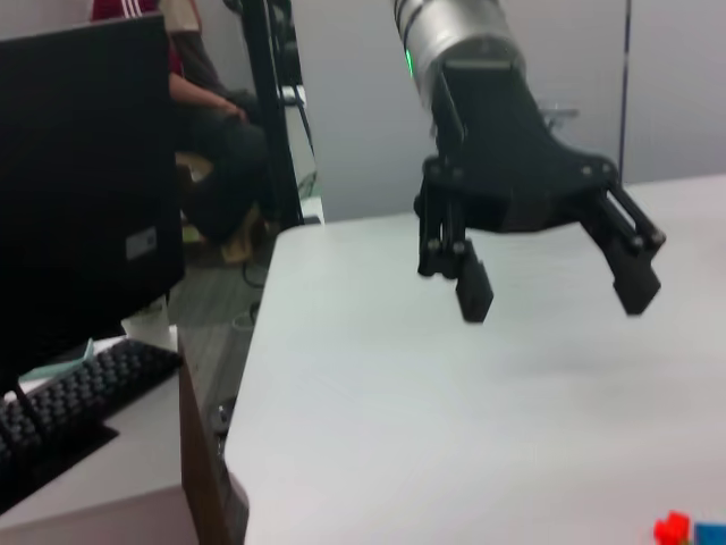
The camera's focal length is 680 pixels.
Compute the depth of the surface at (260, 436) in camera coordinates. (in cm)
46.0 cm
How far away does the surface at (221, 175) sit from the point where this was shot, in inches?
95.3 in
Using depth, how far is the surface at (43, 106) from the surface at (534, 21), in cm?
53.7 cm
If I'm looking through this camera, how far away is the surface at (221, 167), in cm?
240.9 cm
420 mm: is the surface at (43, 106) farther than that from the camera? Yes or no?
yes
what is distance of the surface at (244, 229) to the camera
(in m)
2.540 m
